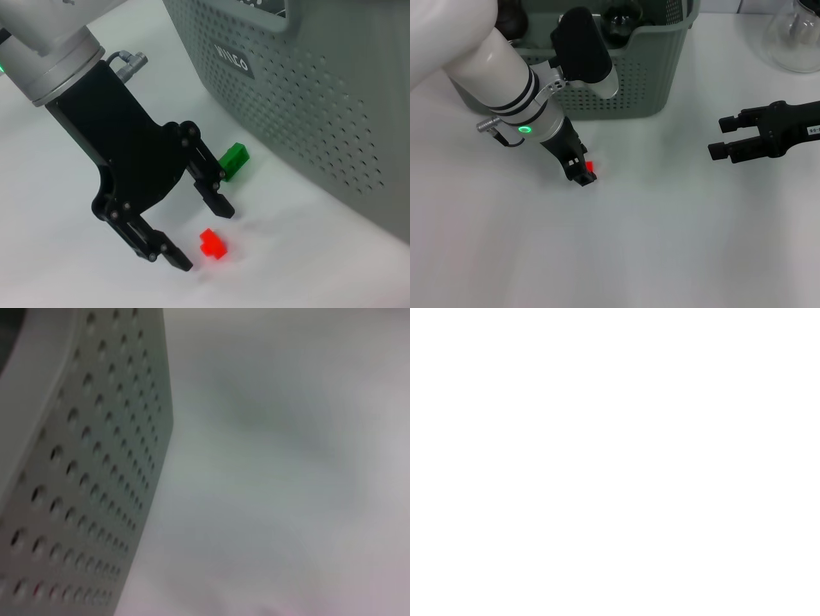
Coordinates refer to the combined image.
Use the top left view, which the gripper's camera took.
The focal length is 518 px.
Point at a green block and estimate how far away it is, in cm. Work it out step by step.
Location: (234, 159)
Opposite edges: (224, 154), (240, 169)
Size in pixels = sqrt((240 - 224)^2 + (169 - 154)^2) = 22 px
Physical size ≈ 1.9 cm
Distance = focal length * physical size / size in pixels = 518 * 1.9 / 22 = 44.7 cm
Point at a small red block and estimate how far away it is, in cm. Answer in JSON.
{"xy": [213, 245], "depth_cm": 37.0}
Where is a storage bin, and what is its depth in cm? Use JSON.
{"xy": [331, 79], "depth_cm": 26.9}
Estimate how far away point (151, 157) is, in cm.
32.1
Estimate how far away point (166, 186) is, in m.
0.33
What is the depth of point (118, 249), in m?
0.42
